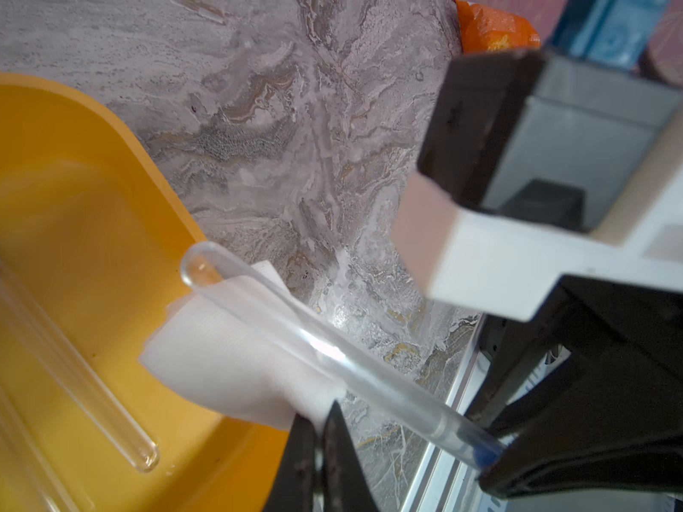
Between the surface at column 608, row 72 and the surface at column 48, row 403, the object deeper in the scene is the surface at column 48, row 403.
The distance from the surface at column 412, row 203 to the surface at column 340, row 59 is 280 millimeters.
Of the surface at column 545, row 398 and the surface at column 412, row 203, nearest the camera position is the surface at column 412, row 203.
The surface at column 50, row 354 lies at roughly 154 millimeters from the camera.
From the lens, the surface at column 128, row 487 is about 165 millimeters away.
